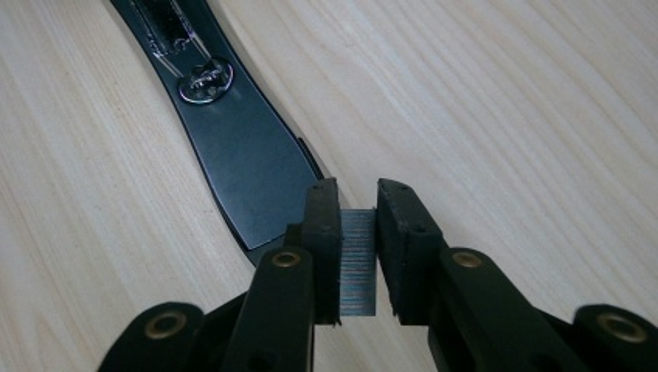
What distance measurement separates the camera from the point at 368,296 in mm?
93

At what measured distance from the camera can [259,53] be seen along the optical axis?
18.2 cm

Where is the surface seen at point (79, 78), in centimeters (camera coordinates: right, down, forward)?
(-13.7, -5.9, 18.5)

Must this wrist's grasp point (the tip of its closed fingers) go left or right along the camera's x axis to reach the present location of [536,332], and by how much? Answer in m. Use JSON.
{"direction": "right", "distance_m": 0.023}

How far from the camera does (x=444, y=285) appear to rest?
0.223 ft

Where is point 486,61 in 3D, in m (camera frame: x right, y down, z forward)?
(0.083, -0.065, 0.175)

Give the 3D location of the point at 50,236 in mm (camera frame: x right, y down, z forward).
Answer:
(-142, 26, 171)

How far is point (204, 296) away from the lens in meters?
0.162

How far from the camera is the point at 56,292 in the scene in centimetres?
16.6

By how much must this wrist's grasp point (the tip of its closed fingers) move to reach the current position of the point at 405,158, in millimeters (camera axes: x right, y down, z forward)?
(30, -20, 56)

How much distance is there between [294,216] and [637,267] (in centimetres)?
16.0

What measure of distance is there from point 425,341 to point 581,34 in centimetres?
17.6

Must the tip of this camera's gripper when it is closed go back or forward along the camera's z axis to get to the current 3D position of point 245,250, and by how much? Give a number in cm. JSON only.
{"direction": "forward", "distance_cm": 3.7}

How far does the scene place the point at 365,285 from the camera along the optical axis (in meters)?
0.094

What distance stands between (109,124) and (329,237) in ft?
0.537

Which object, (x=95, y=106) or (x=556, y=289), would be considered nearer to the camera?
(x=556, y=289)

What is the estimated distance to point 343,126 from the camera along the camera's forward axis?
173mm

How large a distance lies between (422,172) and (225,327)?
5.00 inches

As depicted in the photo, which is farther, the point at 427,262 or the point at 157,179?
the point at 157,179

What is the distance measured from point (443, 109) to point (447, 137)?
1.5 cm

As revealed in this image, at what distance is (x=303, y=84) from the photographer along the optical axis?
0.583 feet

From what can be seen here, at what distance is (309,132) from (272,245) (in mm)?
61

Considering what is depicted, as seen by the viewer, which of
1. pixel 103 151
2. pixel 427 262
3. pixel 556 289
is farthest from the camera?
pixel 103 151

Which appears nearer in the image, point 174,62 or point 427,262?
point 427,262

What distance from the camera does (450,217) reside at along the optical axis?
16.3 cm

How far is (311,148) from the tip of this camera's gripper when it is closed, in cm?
6.7

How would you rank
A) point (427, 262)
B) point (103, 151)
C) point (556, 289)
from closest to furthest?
point (427, 262) < point (556, 289) < point (103, 151)
